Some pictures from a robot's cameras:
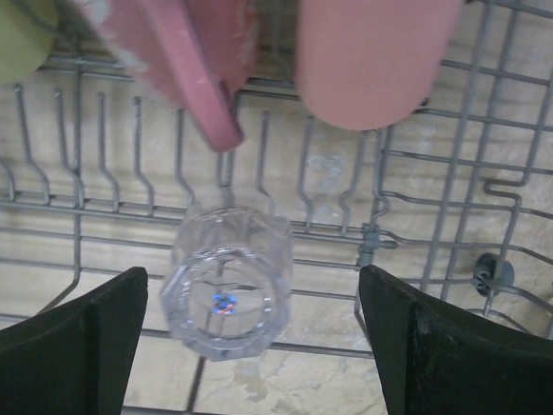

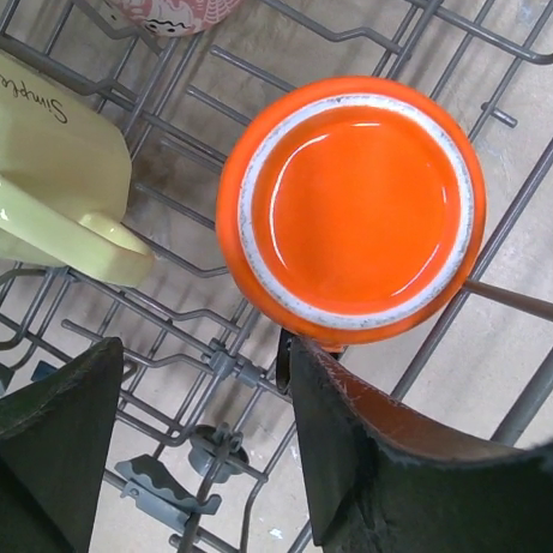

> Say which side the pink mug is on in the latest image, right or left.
Left.
